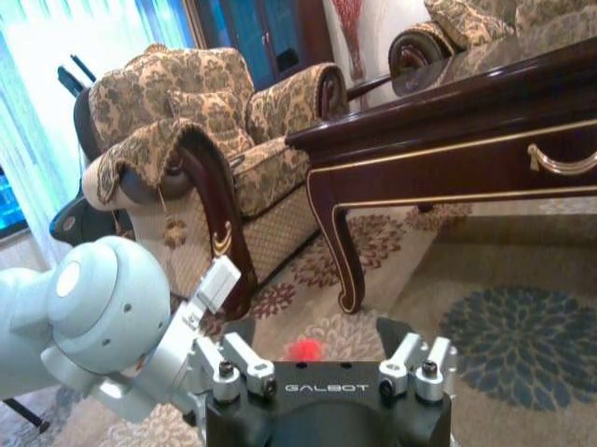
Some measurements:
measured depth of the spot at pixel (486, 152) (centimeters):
62.6
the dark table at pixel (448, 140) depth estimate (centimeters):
67.1
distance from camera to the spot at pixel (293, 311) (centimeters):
120.4
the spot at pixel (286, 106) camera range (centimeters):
173.3
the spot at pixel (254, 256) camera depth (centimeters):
135.1
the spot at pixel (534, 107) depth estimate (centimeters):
54.9
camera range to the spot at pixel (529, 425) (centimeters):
59.4
